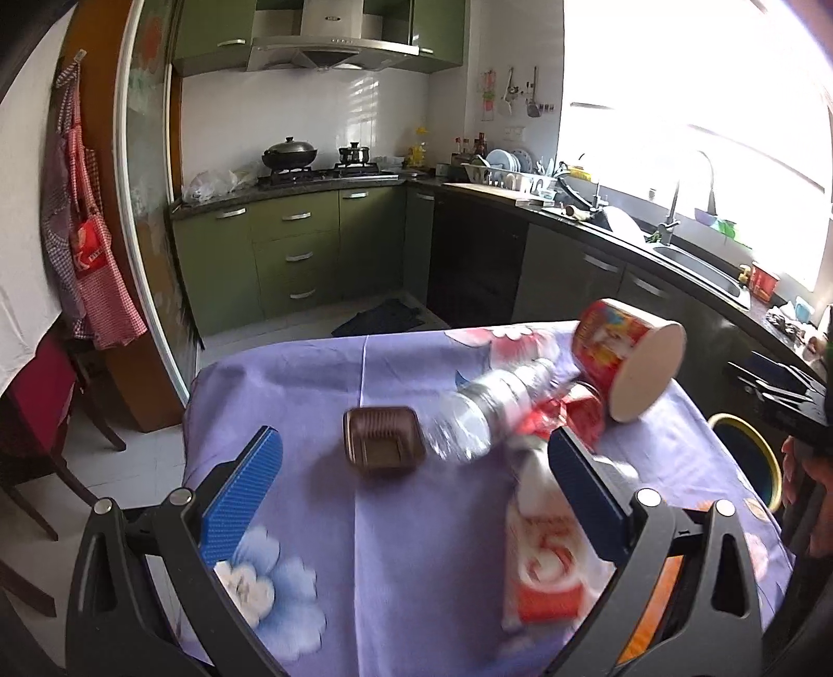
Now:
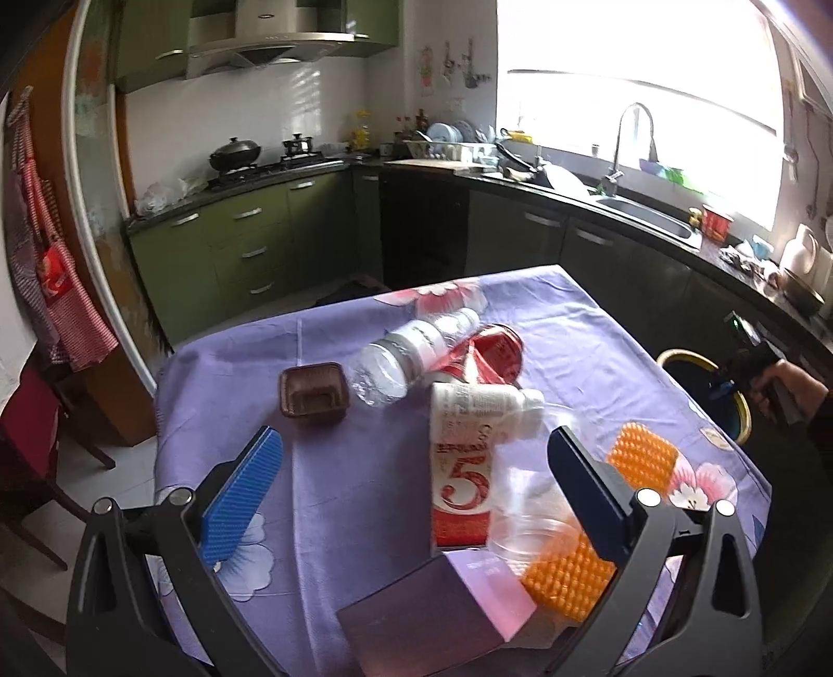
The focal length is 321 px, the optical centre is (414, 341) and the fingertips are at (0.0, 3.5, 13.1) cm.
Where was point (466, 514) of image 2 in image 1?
[551, 590]
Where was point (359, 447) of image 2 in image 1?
[430, 505]
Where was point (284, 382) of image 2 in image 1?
[347, 422]
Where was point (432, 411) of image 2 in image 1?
[526, 479]
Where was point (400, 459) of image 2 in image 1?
[474, 522]
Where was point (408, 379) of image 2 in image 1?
[493, 438]
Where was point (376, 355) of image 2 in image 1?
[457, 406]
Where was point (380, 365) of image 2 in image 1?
[461, 417]
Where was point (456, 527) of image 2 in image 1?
[540, 603]
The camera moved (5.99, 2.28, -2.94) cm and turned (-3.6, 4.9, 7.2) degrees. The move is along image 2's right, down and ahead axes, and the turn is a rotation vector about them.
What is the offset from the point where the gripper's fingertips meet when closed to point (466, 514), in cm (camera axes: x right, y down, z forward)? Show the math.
Same point in image 1: (551, 590)
Lens distortion: too large to triangulate
Depth by eye ~ 19.6 cm
Right of the camera ~ 3.6 cm
Down from the camera ~ 11.9 cm
Offset = (right, down, depth) - fingertips = (3.6, 11.9, 19.6) - (0.0, 3.5, 13.1) = (3.6, 8.4, 6.5) cm
Between the fingers? no
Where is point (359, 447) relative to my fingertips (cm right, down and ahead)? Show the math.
Same point in image 1: (430, 505)
Lens distortion: too large to triangulate
Depth by eye ~ 28.4 cm
Right of the camera ~ -5.1 cm
Down from the camera ~ 9.9 cm
Offset = (right, down, depth) - fingertips = (-5.1, 9.9, 28.4) - (0.0, 3.5, 13.1) = (-5.1, 6.4, 15.3) cm
Between the fingers? no
